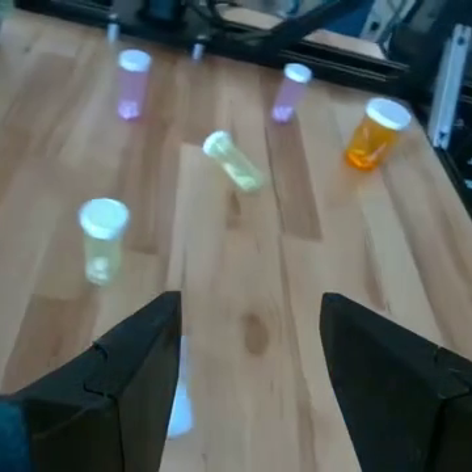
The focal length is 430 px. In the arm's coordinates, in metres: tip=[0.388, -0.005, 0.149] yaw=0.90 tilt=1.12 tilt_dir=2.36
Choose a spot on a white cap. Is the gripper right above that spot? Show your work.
White cap: pixel (102, 214)
Where the gripper would land: below the image
Gap right in the image ≈ -0.061 m
Gap up in the image ≈ 0.125 m
Image right, in the arm's axes = (cos(yaw), sin(yaw)) = (cos(0.90), sin(0.90)) = (0.622, 0.783)
Image up, in the arm's axes = (-sin(yaw), cos(yaw)) = (-0.783, 0.622)
Move = gap right · image right + gap up · image up = -0.061 · (0.622, 0.783) + 0.125 · (-0.783, 0.622) = (-0.136, 0.030) m
Target = tip + move = (0.388, -0.005) + (-0.136, 0.030) = (0.252, 0.025) m
Length of the move = √((-0.136)² + 0.030²) = 0.139 m
Lined up (within 0.02 m)? 0.139 ≥ 0.02, so no
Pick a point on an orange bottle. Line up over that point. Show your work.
Orange bottle: pixel (384, 122)
Where the gripper would land: below the image
Gap right in the image ≈ 0.178 m
Gap up in the image ≈ 0.310 m
Image right, in the arm's axes = (cos(yaw), sin(yaw)) = (cos(0.90), sin(0.90)) = (0.622, 0.783)
Image up, in the arm's axes = (-sin(yaw), cos(yaw)) = (-0.783, 0.622)
Move = gap right · image right + gap up · image up = 0.178 · (0.622, 0.783) + 0.310 · (-0.783, 0.622) = (-0.132, 0.332) m
Target = tip + move = (0.388, -0.005) + (-0.132, 0.332) = (0.256, 0.327) m
Length of the move = √((-0.132)² + 0.332²) = 0.357 m
Lined up to begin with (within 0.02 m)? 0.357 ≥ 0.02, so no
